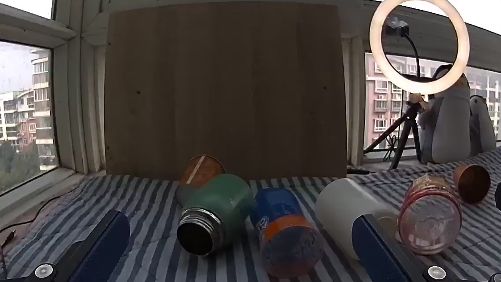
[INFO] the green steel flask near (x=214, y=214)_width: 0.074 metres.
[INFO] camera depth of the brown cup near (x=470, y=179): 0.348 metres.
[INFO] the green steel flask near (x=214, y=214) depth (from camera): 0.293 metres.
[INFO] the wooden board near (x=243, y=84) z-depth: 0.560 metres.
